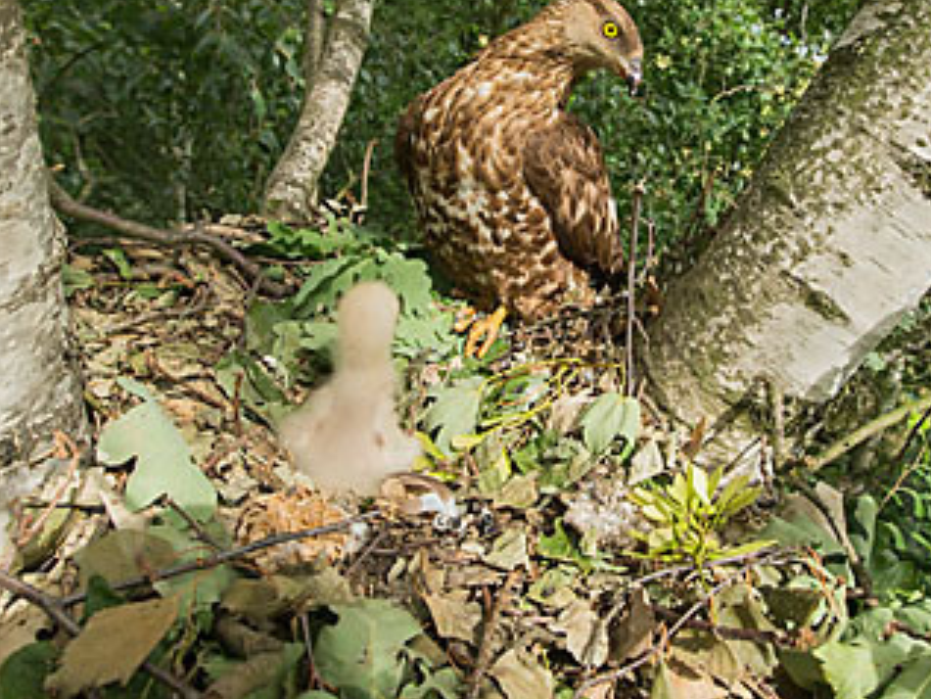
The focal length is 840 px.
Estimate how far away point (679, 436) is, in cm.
69.8
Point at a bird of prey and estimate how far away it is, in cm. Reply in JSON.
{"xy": [521, 163], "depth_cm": 93.7}
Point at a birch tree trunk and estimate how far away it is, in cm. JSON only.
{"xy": [339, 27], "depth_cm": 117.2}
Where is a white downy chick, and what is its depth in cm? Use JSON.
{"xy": [353, 403], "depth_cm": 68.5}
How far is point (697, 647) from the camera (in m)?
0.551
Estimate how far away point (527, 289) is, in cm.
93.6
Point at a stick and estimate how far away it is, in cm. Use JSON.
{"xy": [148, 665], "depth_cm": 45.2}
